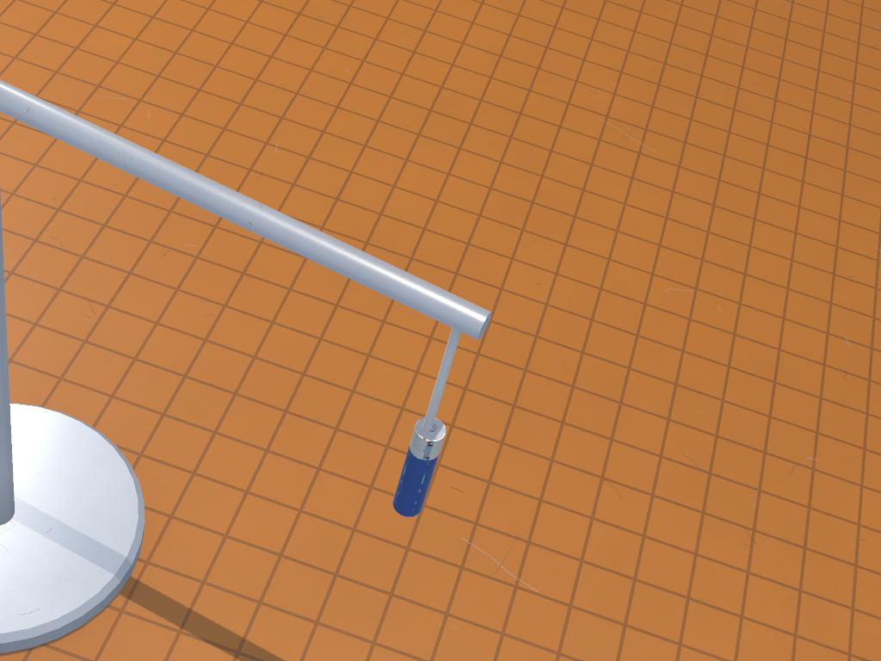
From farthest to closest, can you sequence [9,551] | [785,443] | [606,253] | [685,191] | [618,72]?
[618,72] → [685,191] → [606,253] → [785,443] → [9,551]

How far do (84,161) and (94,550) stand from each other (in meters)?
0.28

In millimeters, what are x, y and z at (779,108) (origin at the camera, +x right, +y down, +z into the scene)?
(240, -157, 985)

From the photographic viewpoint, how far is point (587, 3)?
1028mm

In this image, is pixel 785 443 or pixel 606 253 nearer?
pixel 785 443

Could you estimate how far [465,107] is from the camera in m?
0.92

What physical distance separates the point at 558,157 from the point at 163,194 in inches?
10.12

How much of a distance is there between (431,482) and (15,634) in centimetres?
21.5

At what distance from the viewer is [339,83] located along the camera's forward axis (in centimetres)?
90.6

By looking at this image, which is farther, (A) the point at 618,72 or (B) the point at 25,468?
(A) the point at 618,72

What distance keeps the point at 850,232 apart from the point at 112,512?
1.696ft

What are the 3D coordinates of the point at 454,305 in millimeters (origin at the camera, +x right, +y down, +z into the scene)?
(4, -7, 416)

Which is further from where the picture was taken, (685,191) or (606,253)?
(685,191)

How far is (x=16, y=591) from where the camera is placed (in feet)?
1.97

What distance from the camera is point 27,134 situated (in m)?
0.82

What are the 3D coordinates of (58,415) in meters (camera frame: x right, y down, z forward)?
(-0.183, 0.041, 0.668)

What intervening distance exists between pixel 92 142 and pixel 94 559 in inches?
9.67

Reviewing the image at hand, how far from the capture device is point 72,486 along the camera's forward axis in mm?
642

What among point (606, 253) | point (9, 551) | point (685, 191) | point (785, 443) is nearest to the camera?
point (9, 551)

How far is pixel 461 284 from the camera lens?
80.2 centimetres

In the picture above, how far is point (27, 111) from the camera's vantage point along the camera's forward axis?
1.452 feet

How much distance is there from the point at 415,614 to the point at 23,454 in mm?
197

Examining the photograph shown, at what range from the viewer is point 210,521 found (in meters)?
0.66
